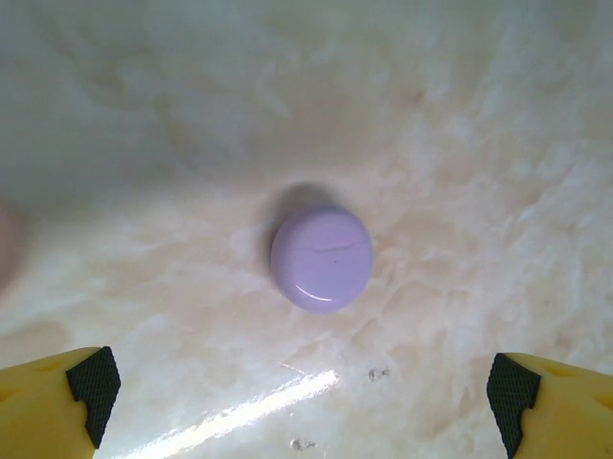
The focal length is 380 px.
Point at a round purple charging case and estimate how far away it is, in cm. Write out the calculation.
Location: (321, 259)
Edges: (321, 205), (321, 312)
Size in pixels = 312 - 205 = 107 px
True size ~ 4.8 cm
Distance = focal length * true size / size in pixels = 380 * 4.8 / 107 = 17.0 cm
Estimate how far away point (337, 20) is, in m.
0.184
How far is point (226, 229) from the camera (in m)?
0.166
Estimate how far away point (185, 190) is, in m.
0.158
